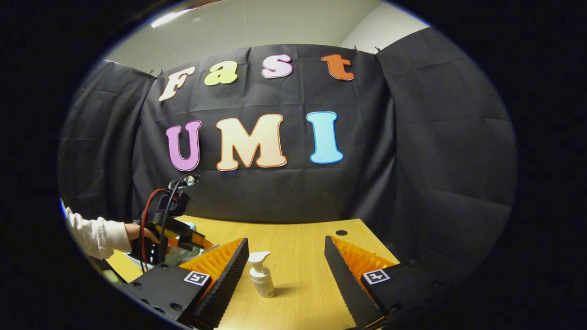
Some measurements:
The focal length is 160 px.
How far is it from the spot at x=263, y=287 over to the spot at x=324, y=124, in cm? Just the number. 82.5
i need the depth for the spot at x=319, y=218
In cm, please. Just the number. 80.5
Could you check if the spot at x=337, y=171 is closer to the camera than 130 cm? Yep
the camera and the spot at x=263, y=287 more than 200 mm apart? Yep
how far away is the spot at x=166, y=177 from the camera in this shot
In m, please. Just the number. 0.772
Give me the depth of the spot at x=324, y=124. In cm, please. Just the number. 79.7
